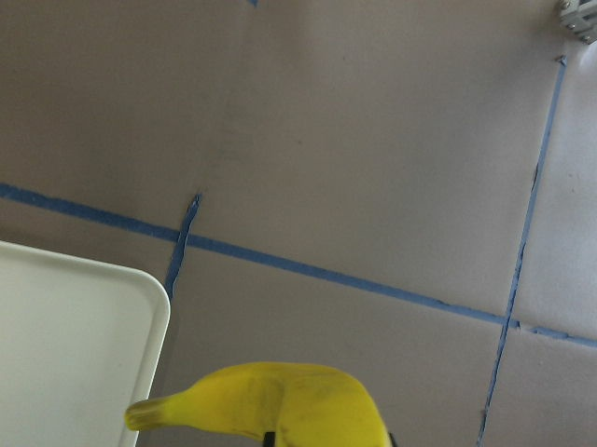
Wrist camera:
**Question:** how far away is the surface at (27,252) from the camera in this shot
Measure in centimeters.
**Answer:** From the viewpoint of this photo, the surface at (27,252) is 30.6 cm away.

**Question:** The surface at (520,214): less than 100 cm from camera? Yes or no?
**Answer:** Yes

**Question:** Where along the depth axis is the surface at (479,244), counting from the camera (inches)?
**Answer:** The surface at (479,244) lies at roughly 19.8 in from the camera.

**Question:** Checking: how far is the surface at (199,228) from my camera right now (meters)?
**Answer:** The range from the camera to the surface at (199,228) is 0.363 m.

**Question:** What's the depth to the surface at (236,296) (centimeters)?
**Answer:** The surface at (236,296) sits 37.9 cm from the camera.

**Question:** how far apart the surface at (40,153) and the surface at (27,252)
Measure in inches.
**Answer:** In the real scene, the surface at (40,153) and the surface at (27,252) are separated by 2.8 in, point to point.

